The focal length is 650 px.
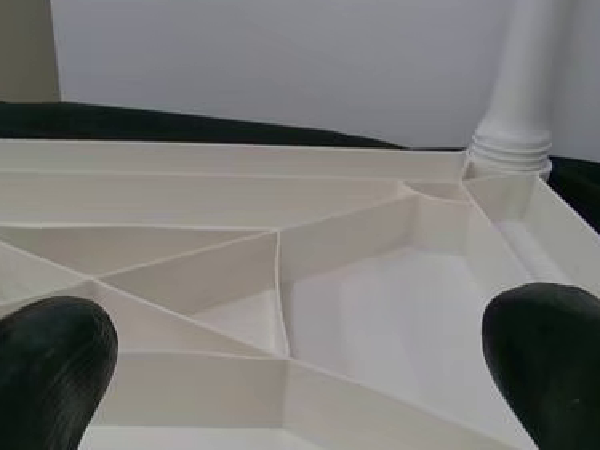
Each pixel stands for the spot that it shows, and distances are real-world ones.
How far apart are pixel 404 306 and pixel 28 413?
244mm

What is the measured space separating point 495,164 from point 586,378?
0.34m

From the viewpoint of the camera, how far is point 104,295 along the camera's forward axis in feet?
0.83

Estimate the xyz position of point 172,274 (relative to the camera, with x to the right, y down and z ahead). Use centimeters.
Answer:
(-5.4, 2.1, 26.7)

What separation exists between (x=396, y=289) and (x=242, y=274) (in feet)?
0.25

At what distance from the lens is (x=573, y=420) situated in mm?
79

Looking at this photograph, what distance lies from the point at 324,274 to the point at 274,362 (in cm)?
11.7

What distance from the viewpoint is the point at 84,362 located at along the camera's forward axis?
0.08 m

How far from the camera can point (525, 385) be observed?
0.09 metres

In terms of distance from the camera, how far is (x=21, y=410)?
6.6cm

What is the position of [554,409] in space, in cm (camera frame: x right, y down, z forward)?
(3.2, 2.3, 8.4)

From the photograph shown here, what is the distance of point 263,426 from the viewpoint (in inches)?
8.44

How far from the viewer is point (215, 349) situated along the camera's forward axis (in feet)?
0.72

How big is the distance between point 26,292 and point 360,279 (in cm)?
15.5

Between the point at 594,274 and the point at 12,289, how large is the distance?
0.27 meters

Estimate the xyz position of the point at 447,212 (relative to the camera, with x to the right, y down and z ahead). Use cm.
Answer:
(7.7, -0.6, 35.2)

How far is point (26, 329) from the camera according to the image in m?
0.08

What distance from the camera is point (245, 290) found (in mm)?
291
